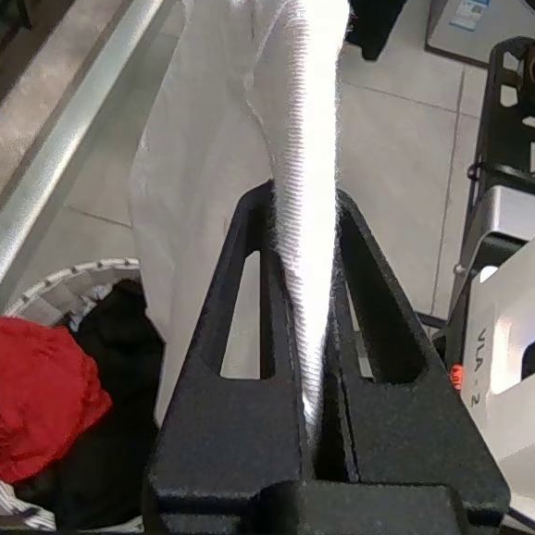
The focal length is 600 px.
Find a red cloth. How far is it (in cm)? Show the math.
Pixel: (48, 400)
Endpoints: (36, 324), (43, 468)
Span in the image = √((43 - 36)² + (468 - 324)²) = 144 px
True span ≈ 18.2 cm
Distance = focal length × true span / span in the image = 600 × 18.2 / 144 = 75.8 cm
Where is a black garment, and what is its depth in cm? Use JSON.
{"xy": [89, 488], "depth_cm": 73.2}
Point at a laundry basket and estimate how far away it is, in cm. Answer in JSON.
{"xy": [60, 298], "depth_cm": 90.2}
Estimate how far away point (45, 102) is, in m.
1.13
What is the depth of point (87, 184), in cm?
138.0
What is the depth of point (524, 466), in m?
0.37
